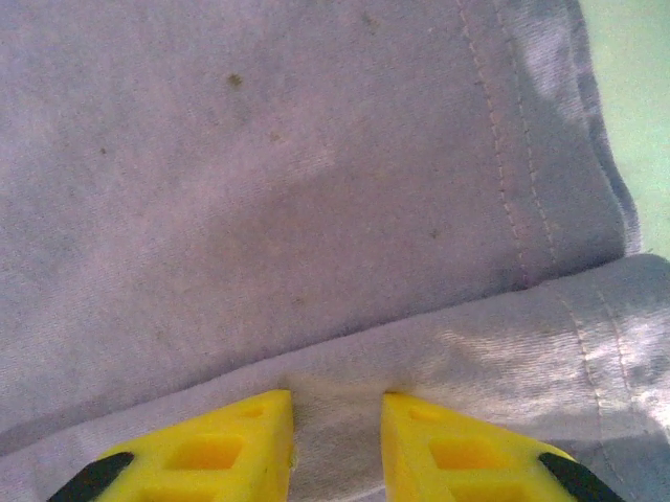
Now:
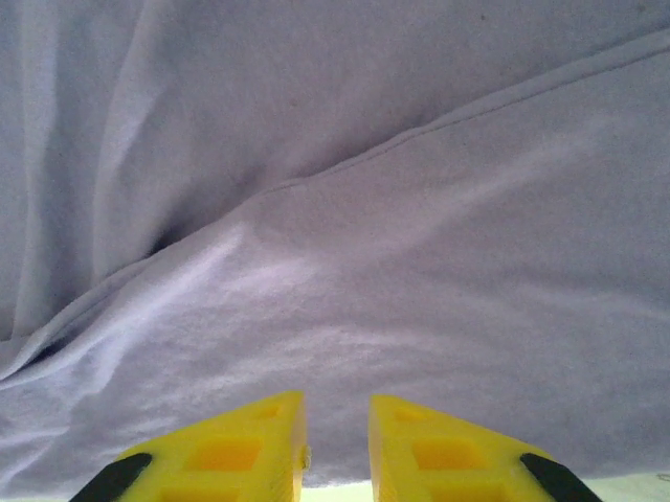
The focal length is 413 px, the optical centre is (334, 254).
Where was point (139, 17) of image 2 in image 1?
out of view
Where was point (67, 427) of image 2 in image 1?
out of view
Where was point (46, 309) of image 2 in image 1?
out of view
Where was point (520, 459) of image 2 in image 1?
on the gripper
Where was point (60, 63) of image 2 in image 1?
out of view
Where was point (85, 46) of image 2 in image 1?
out of view
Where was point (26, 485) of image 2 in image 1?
out of view
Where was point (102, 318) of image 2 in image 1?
out of view
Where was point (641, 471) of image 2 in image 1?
out of view
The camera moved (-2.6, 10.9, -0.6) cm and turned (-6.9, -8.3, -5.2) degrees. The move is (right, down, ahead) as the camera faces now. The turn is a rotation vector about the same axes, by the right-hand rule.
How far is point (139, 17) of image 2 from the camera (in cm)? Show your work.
Same point in image 1: out of view, so can't triangulate
Depth ≈ 13.4 cm
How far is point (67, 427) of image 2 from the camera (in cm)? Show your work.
Same point in image 1: out of view, so can't triangulate
Depth ≈ 19.6 cm
